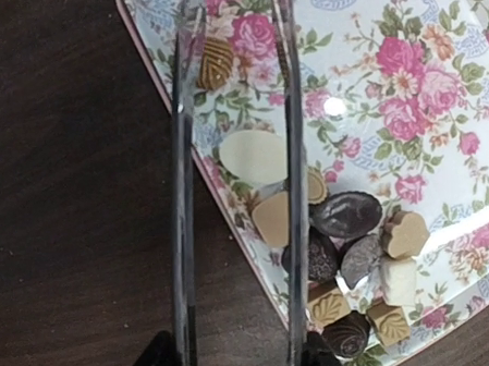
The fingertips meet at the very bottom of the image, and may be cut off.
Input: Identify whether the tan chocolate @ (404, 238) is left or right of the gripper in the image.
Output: Right.
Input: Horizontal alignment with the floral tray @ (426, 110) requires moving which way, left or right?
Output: Right.
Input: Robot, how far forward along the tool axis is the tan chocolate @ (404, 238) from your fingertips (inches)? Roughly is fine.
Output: 3 inches.
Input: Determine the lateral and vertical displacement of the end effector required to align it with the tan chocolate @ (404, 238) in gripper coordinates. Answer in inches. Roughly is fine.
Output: Right by 4 inches and down by 1 inch.
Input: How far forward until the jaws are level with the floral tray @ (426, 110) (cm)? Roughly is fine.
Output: 13 centimeters.
